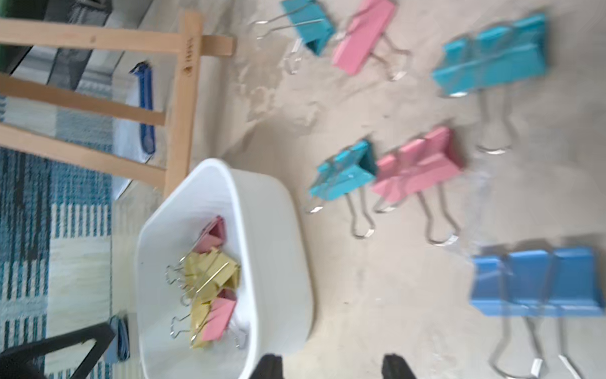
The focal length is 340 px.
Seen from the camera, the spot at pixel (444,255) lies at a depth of 19.2 cm.
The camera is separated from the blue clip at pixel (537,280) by 14.4 cm.
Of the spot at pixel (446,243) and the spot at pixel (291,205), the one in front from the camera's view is the spot at pixel (446,243).
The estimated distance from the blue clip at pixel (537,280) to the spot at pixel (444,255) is 5.3 cm.
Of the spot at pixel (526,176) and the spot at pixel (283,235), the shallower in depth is the spot at pixel (526,176).
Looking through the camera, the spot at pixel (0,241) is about 72.9 cm away.
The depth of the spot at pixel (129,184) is 70.0 cm.
